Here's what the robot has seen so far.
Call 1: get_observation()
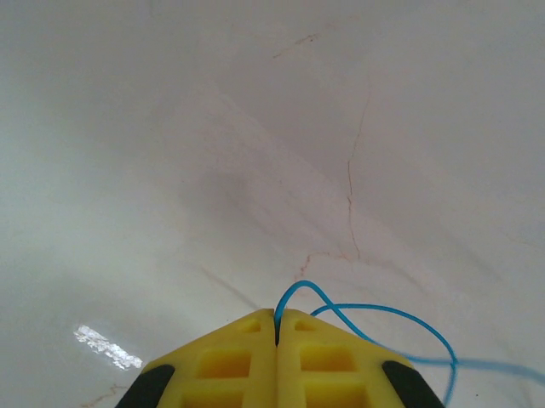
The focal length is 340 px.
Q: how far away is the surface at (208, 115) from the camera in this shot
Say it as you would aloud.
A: Fifteen centimetres.
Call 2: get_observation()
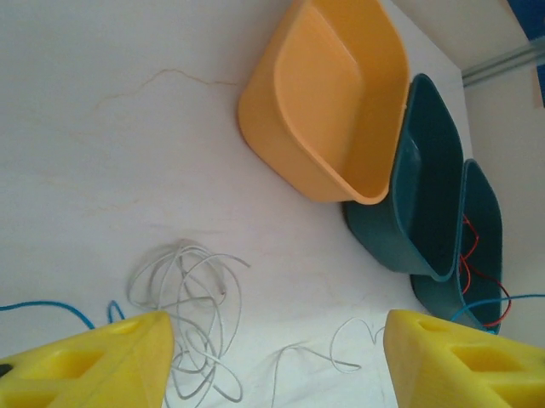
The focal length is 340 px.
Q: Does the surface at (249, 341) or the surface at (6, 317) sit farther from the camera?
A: The surface at (249, 341).
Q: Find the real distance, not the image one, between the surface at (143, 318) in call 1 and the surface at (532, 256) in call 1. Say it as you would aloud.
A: Twenty centimetres.
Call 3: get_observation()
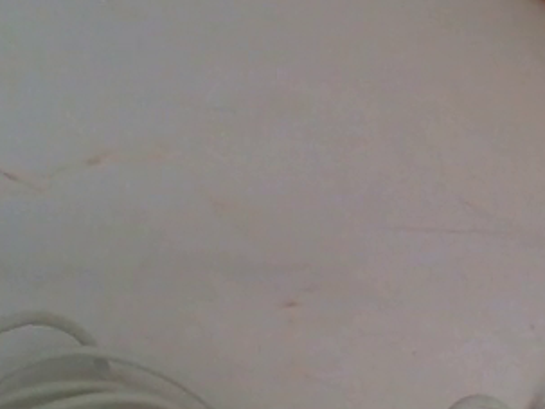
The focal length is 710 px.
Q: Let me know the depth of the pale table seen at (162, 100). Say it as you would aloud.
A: Fourteen centimetres.
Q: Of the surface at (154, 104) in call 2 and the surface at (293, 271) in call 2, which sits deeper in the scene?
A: The surface at (293, 271) in call 2.
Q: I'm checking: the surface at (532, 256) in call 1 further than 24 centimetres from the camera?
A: No.
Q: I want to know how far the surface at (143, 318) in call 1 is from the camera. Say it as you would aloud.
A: Fifteen centimetres.
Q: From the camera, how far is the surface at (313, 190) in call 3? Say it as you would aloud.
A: Fourteen centimetres.
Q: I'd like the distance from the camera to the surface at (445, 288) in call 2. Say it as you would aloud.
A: Forty centimetres.
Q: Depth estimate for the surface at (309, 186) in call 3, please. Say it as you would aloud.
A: Fourteen centimetres.
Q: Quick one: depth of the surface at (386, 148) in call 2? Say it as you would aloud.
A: Thirty-four centimetres.
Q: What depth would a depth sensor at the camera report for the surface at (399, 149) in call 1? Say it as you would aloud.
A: Sixteen centimetres.
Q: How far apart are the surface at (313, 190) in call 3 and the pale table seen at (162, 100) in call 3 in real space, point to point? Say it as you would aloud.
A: Three centimetres.
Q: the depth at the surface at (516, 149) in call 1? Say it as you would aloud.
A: Eighteen centimetres.
